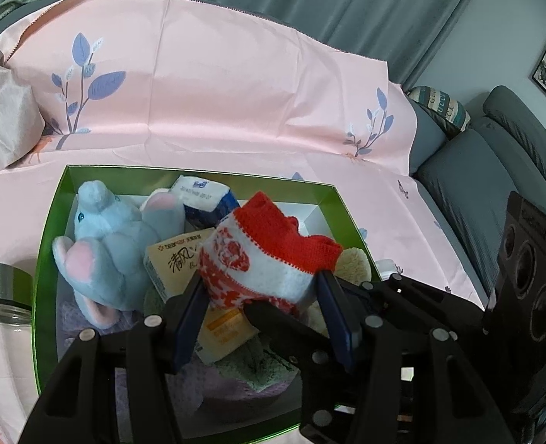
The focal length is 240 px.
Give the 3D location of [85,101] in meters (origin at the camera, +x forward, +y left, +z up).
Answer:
(0.226, 0.268, 0.170)

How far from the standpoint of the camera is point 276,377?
129 millimetres

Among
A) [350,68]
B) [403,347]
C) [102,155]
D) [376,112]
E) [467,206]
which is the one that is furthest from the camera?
[467,206]

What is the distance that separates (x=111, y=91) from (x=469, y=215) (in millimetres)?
989

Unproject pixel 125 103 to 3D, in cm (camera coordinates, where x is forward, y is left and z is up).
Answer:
(26.1, 21.2, 17.0)

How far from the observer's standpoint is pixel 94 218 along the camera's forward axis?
13.0cm

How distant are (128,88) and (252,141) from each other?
0.23 metres

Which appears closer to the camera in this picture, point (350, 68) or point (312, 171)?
point (312, 171)

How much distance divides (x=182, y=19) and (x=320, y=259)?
363mm

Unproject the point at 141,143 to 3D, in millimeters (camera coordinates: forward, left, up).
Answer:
(269, 175, 103)

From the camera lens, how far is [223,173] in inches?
7.74

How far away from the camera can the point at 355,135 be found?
18.94 inches

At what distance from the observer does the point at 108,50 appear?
19.5cm

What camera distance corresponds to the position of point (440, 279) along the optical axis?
1.279ft

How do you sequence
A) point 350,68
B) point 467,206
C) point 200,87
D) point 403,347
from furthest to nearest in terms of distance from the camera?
point 467,206 > point 350,68 > point 200,87 > point 403,347

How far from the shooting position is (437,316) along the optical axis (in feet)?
0.35

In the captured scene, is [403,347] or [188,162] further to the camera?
[188,162]

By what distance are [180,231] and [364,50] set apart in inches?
45.07

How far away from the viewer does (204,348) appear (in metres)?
0.11

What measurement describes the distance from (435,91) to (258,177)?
3.611 ft

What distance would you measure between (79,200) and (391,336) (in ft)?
0.60

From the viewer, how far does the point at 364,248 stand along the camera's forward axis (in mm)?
218
